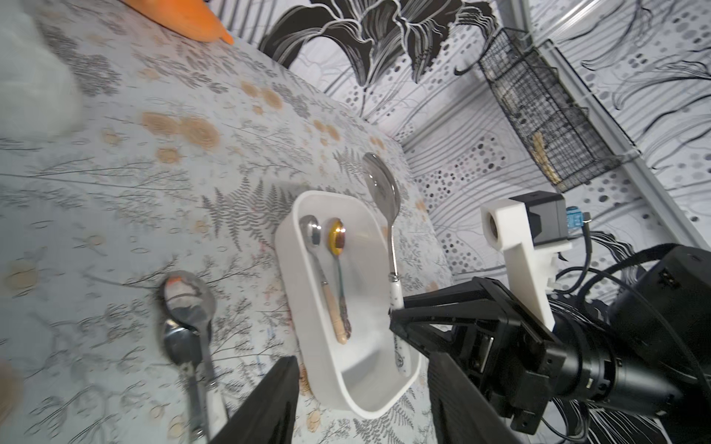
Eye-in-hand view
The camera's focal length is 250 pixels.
1. The point at (257, 134) is how far from the camera?
About 37.6 centimetres
2. Tell me the distance from the viewpoint to the point at (98, 390).
About 16.8 centimetres
3. How far is the point at (156, 306) from where the picture was taken?
About 20.8 centimetres
4. Compare the point at (281, 398) with the point at (479, 245): which one is closer to the camera?
The point at (281, 398)
5. If I'm looking through this camera, how far away is the point at (69, 426)?
About 15.5 centimetres
6. depth from camera for the point at (112, 273)
About 19.7 centimetres
